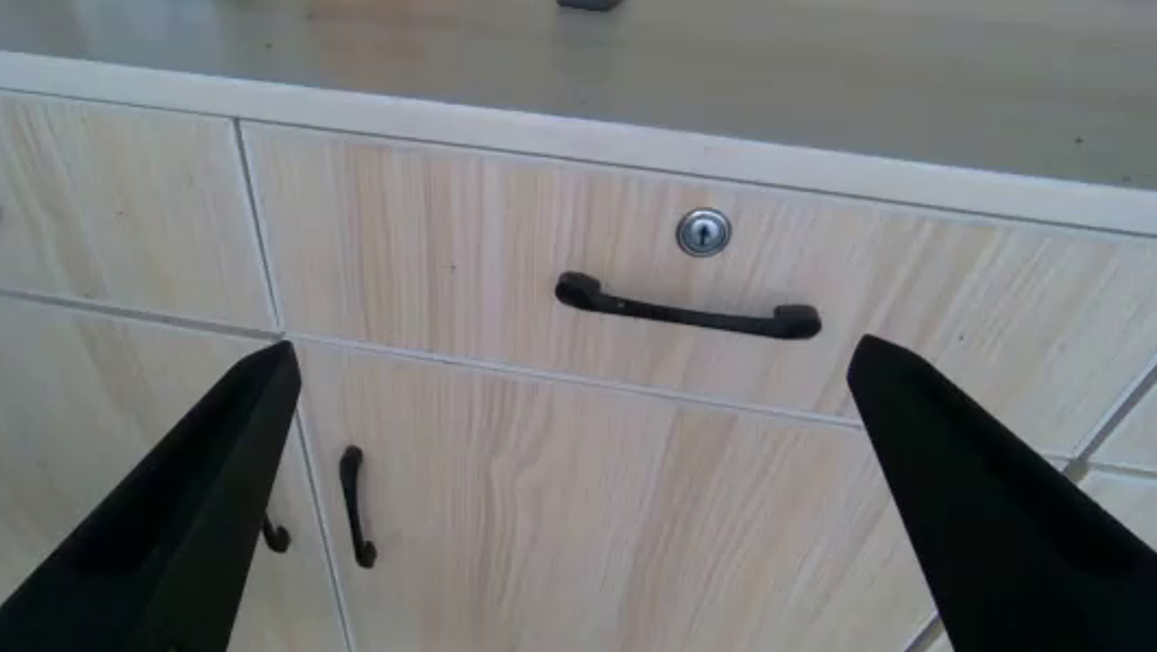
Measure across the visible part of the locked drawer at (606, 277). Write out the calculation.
Actual span ≈ 41.3 cm
Edge pixels: (263, 230), (1150, 353)
Span in pixels = sqrt((1150 - 263)^2 + (353 - 230)^2) = 895 px
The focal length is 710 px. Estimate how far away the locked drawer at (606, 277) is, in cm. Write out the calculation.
Distance from the camera = focal length * actual span / span in pixels = 710 * 41.3 / 895 = 32.8 cm
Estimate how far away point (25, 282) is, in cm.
39.1
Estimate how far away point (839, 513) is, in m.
0.421
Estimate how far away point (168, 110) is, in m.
0.308
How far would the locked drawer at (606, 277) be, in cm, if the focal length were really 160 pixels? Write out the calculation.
Distance from the camera = focal length * actual span / span in pixels = 160 * 41.3 / 895 = 7.4 cm
